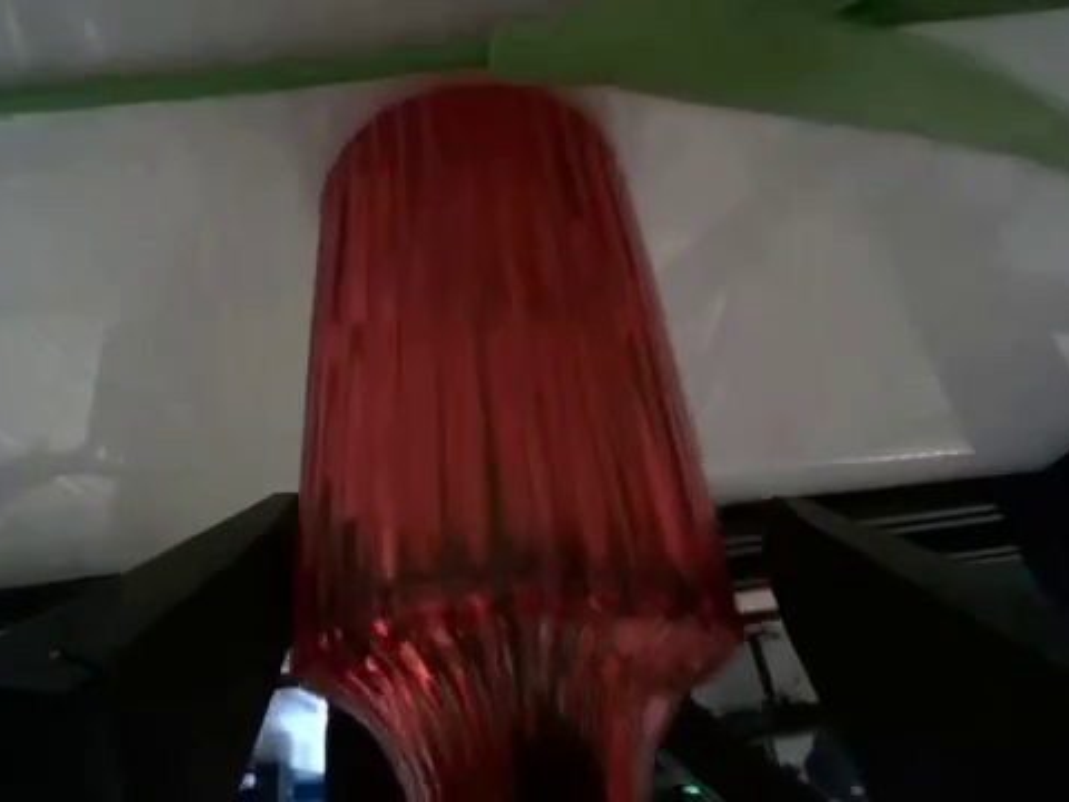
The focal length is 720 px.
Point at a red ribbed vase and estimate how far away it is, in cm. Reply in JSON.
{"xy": [488, 424], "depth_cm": 8.7}
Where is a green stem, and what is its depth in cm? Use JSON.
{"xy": [123, 92], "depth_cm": 11.3}
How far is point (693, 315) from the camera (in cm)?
17.5
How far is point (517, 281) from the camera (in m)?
0.097
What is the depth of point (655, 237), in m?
0.152
